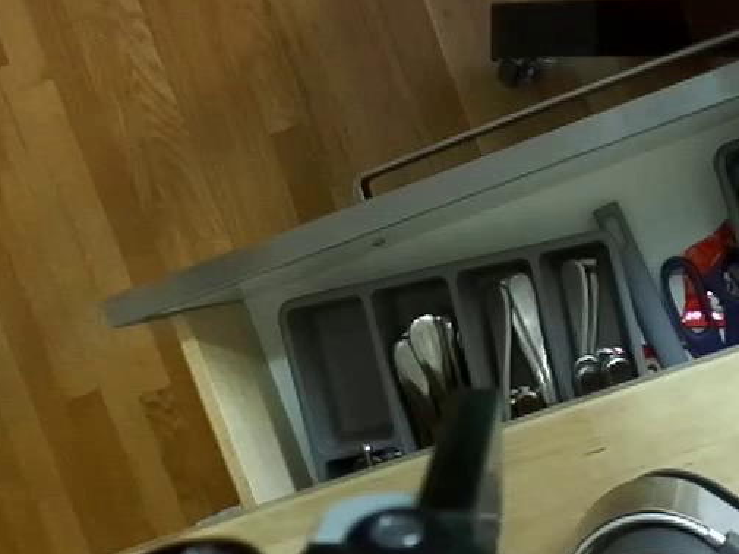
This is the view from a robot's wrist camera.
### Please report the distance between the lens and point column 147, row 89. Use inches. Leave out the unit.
67.8

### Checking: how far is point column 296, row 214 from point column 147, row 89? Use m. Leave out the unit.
0.295

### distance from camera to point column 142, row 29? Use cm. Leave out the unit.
171.9

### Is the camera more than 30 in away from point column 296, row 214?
yes

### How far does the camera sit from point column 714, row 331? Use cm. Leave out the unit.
74.6

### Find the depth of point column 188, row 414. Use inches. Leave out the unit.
68.4

